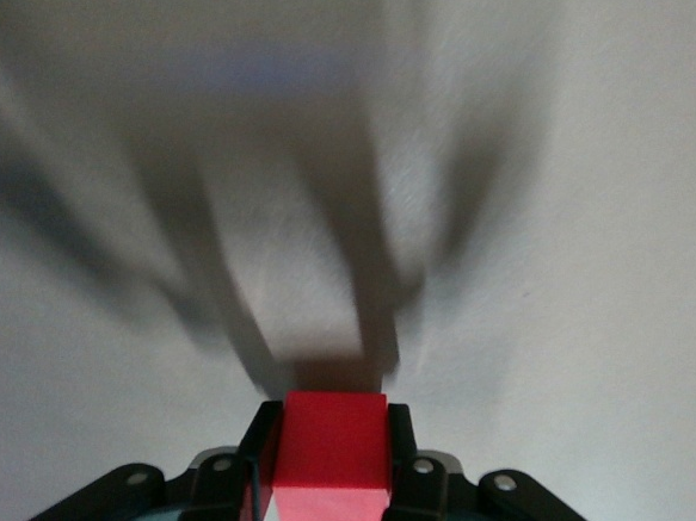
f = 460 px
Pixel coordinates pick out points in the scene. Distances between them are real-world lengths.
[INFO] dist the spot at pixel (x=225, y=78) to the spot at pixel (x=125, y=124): 0.026 m
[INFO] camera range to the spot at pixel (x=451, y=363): 0.154 m
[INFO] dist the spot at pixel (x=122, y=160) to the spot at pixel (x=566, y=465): 0.210 m
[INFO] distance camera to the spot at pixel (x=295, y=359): 0.152 m
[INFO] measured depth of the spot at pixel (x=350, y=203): 0.117 m
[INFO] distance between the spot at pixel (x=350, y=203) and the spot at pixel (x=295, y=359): 0.061 m
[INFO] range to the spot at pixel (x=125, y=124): 0.105 m
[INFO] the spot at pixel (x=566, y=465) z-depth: 0.200 m
